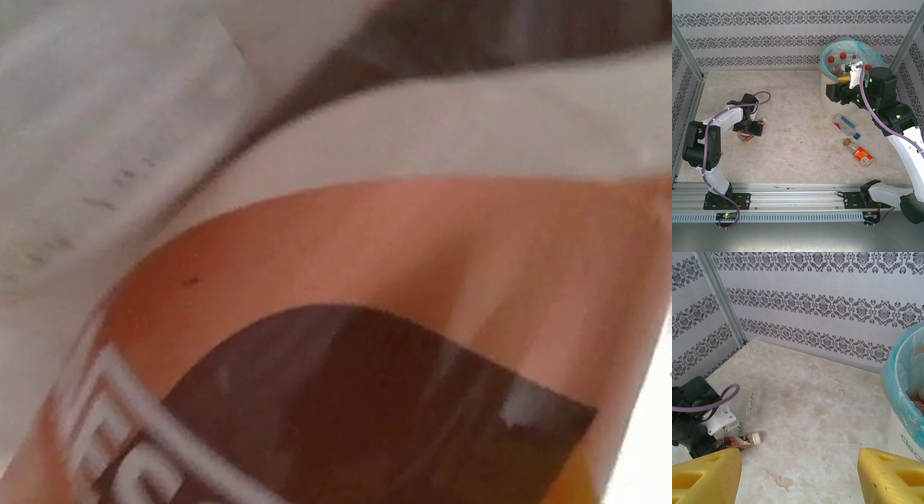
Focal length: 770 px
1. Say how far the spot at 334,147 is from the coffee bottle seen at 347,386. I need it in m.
0.020 meters.
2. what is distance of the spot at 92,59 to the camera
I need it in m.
0.065 meters.
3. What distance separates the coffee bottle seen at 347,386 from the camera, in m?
0.058 meters.
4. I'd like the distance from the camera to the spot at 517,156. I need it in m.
0.063 meters.
